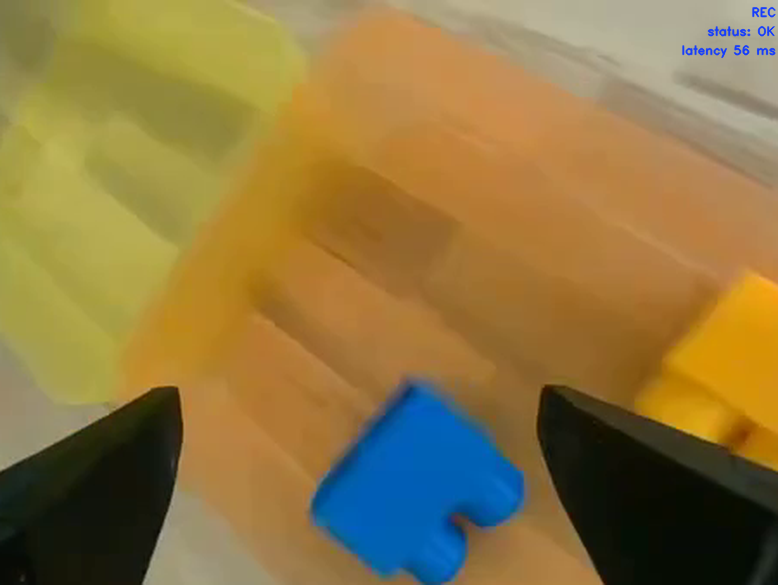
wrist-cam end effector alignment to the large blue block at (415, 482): Right by 26 millimeters / down by 72 millimeters.
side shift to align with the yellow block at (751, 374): Right by 123 millimeters.
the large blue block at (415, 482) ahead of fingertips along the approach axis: 72 millimeters.
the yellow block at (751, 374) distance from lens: 170 millimeters.
